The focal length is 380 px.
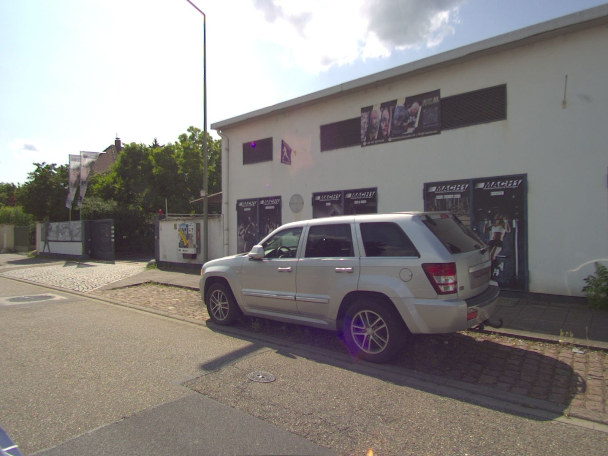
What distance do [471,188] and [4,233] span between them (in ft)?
113

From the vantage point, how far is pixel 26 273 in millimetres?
14658

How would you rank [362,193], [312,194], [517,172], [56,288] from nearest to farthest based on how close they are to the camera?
1. [517,172]
2. [362,193]
3. [312,194]
4. [56,288]

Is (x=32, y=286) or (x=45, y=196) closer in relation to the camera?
(x=32, y=286)

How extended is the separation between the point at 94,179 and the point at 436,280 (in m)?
25.0

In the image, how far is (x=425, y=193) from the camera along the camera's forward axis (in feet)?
26.5

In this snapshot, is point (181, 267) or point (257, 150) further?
point (181, 267)

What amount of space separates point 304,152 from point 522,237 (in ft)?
17.3

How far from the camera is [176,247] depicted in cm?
1359

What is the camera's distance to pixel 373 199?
8761mm

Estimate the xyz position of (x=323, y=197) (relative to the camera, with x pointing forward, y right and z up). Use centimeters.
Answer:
(960, 47, 76)

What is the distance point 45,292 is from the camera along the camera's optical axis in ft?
33.0

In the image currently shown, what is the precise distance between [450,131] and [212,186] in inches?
741

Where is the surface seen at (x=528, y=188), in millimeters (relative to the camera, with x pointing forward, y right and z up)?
(6991, 3959, 678)

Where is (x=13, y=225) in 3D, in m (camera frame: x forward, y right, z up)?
(29.48, -23.73, 0.20)

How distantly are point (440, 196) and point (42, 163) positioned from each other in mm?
23329

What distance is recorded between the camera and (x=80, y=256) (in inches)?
745

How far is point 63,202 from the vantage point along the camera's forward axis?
21.7 meters

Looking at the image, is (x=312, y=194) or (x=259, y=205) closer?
(x=312, y=194)

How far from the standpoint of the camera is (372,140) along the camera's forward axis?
8814mm

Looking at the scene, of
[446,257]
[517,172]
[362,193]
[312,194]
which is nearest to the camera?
[446,257]

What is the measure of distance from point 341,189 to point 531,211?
3944 millimetres

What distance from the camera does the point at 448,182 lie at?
7789 millimetres
